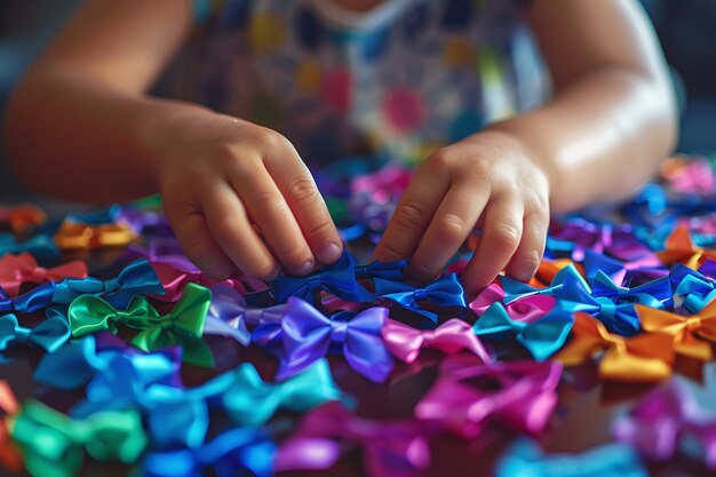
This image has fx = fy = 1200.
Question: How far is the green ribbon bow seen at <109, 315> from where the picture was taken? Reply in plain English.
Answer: Estimated at 49.5 centimetres.

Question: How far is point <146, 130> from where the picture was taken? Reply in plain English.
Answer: Estimated at 63.2 centimetres.

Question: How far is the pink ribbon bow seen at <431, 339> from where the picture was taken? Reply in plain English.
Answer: Estimated at 46.4 centimetres.

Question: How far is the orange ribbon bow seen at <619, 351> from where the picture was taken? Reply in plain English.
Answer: Estimated at 45.0 centimetres.

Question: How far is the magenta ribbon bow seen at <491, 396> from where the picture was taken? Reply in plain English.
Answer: Estimated at 42.1 centimetres.

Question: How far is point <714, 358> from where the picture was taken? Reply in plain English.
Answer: Estimated at 45.7 centimetres.

